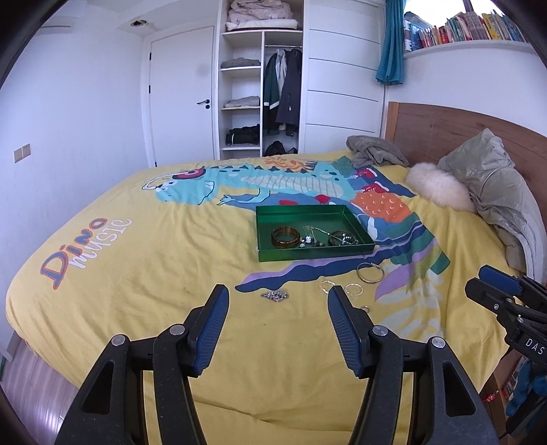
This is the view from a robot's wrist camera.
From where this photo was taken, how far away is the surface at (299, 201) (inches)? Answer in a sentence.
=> In this image, the depth of the surface at (299, 201) is roughly 29.6 inches.
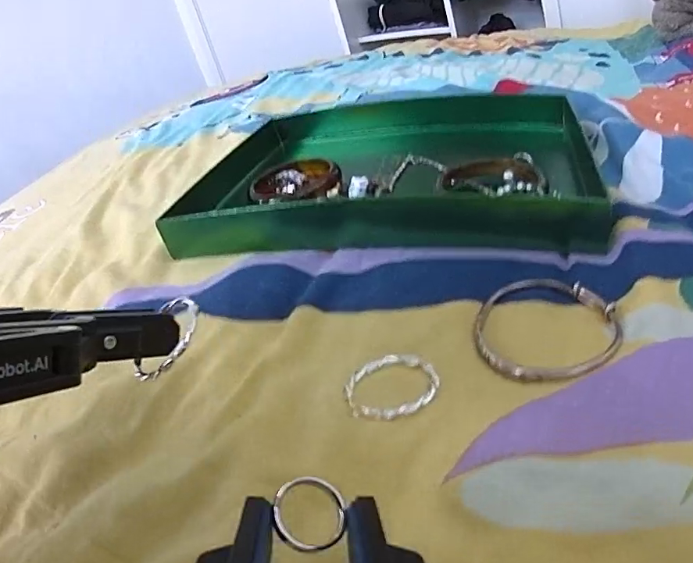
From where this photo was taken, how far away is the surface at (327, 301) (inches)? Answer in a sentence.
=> In this image, the depth of the surface at (327, 301) is roughly 10.3 inches.
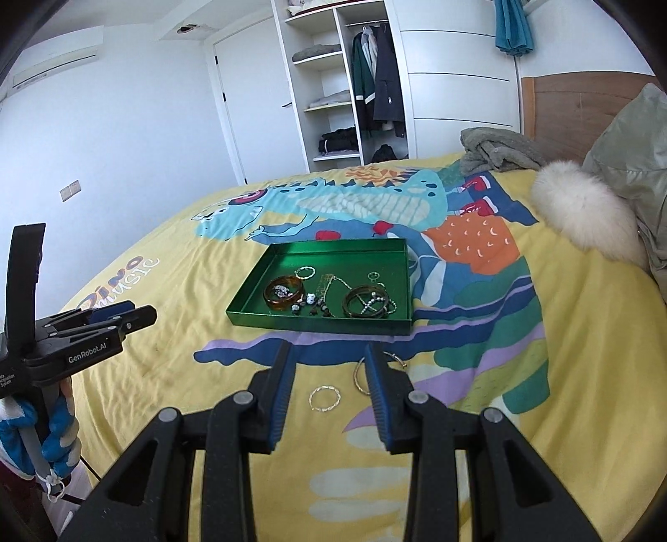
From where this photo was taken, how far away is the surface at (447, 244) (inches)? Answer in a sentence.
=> In this image, the depth of the surface at (447, 244) is roughly 19.4 inches.
